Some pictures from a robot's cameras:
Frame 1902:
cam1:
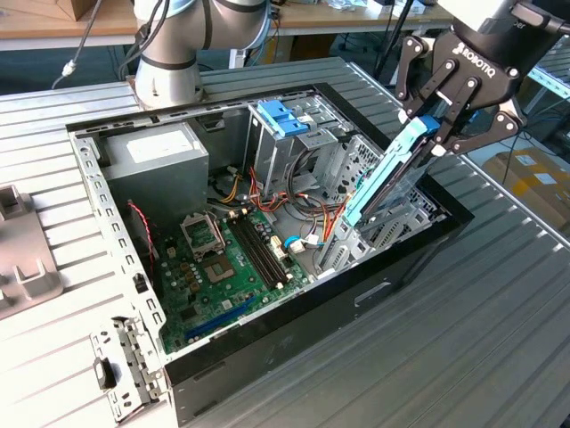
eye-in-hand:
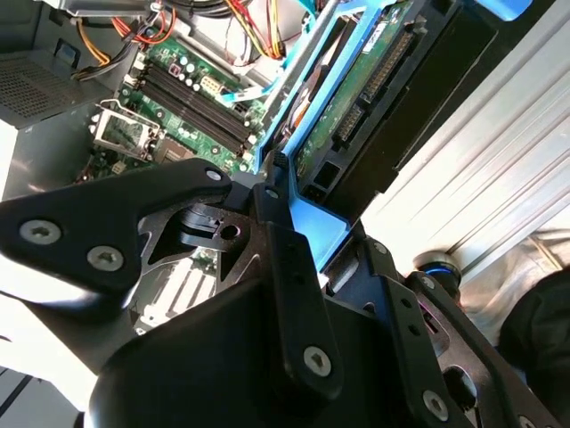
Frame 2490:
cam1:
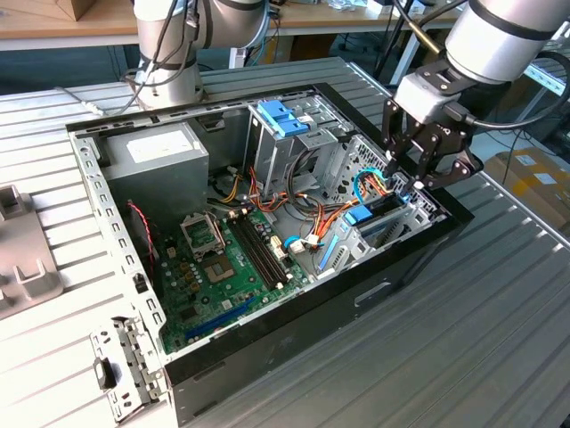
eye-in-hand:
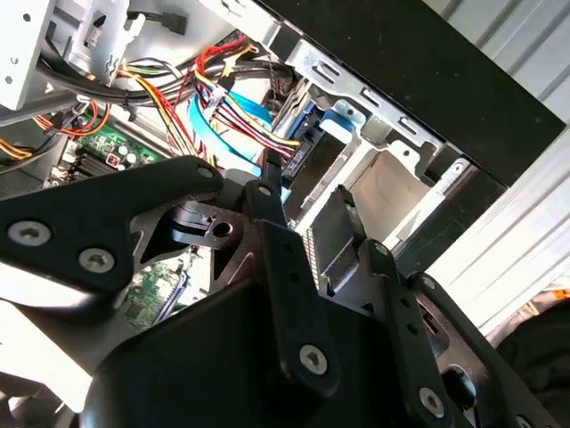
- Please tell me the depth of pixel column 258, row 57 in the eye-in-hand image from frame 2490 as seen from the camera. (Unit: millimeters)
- roughly 239 millimetres
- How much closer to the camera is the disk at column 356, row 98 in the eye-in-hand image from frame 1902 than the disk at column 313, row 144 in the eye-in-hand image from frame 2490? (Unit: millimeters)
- 60 millimetres
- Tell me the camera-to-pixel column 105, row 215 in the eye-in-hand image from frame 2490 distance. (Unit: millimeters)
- roughly 76 millimetres
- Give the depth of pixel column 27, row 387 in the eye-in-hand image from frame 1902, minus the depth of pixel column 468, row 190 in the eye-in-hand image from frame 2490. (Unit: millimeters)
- 968 millimetres
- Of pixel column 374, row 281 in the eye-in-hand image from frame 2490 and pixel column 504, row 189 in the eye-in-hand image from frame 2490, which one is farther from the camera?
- pixel column 504, row 189 in the eye-in-hand image from frame 2490
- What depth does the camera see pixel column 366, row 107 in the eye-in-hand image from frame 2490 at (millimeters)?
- roughly 157 millimetres
